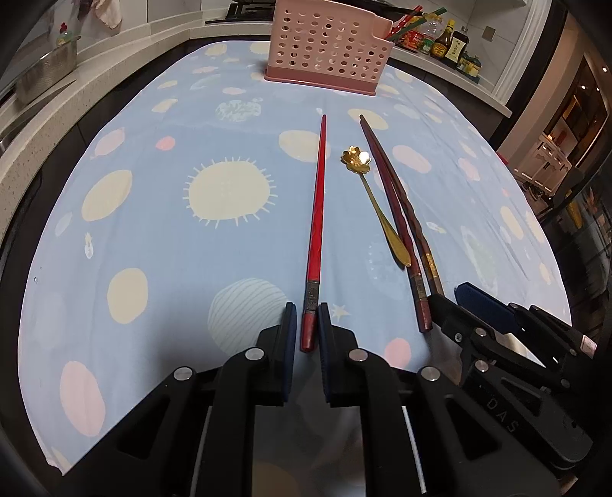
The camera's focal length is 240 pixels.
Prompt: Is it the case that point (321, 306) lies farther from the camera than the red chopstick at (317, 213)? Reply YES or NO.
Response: NO

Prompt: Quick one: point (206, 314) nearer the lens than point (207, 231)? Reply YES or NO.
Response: YES

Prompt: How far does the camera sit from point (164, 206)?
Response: 5.6 in

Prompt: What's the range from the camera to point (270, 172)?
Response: 6.9 in

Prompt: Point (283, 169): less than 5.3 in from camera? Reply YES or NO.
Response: NO

